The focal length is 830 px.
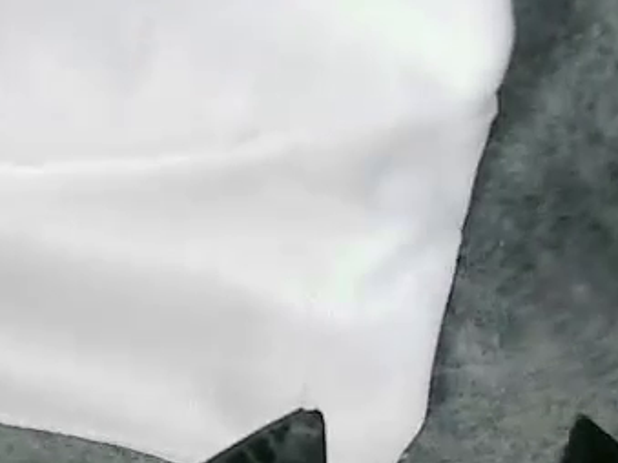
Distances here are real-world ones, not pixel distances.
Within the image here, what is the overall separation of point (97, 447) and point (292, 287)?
0.062 metres

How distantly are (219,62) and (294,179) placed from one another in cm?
2.5

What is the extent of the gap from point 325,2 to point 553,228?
0.061m

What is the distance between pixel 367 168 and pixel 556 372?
0.060 meters

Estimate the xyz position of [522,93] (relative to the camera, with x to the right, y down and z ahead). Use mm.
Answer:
(39, -25, 151)

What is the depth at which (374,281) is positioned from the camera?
0.548 feet

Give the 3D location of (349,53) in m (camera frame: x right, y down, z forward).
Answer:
(0.007, -0.032, 0.152)

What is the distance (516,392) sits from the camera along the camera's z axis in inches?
6.84

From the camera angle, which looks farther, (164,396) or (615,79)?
(164,396)

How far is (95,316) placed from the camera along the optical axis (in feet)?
0.578

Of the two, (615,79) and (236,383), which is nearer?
(615,79)

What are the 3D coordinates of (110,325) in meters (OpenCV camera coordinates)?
(-0.042, 0.020, 0.177)

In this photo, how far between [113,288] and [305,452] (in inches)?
2.75

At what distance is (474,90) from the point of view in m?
0.149

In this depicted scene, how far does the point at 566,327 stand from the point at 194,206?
0.080 meters

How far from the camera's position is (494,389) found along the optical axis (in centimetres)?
17.4

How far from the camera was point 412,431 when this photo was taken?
0.180 m

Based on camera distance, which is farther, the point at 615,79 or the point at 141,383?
the point at 141,383

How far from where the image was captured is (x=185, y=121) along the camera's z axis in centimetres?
16.0

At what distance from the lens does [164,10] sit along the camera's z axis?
6.07 inches

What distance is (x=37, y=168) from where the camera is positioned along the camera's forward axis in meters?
0.168
